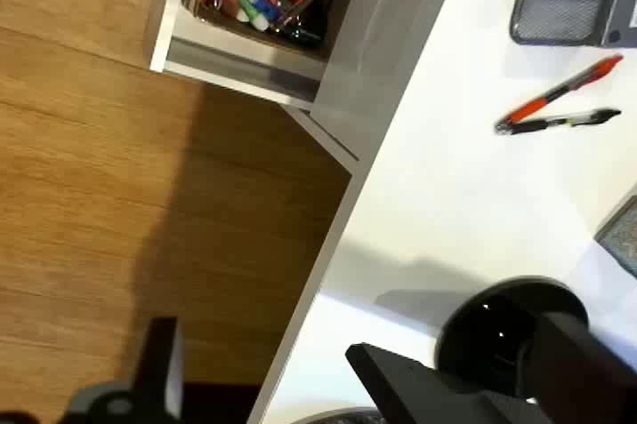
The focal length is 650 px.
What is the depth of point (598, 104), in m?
0.68
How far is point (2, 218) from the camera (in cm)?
140.6
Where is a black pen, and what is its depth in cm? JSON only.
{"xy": [597, 117], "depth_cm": 68.9}
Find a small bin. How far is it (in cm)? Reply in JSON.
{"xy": [624, 239], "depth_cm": 74.6}
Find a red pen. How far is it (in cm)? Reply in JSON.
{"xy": [605, 66], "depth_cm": 65.9}
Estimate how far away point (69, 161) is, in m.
1.38
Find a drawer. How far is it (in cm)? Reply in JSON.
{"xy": [344, 88], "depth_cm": 81.4}
